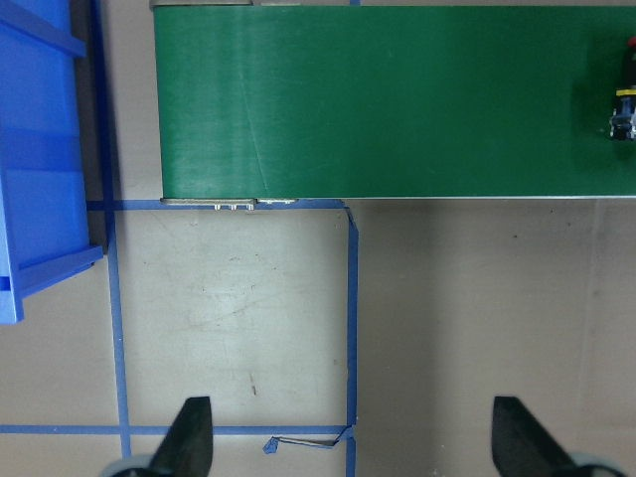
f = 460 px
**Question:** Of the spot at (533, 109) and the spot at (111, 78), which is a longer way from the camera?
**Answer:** the spot at (111, 78)

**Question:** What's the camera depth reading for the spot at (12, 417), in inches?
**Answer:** about 19.0 inches

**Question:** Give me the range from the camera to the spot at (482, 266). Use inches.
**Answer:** about 18.0 inches

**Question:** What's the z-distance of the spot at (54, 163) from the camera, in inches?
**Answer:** about 15.4 inches

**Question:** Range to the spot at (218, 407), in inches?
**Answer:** about 18.9 inches

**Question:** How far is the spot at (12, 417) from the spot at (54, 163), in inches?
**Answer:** about 11.3 inches

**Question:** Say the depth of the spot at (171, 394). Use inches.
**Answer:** about 18.8 inches

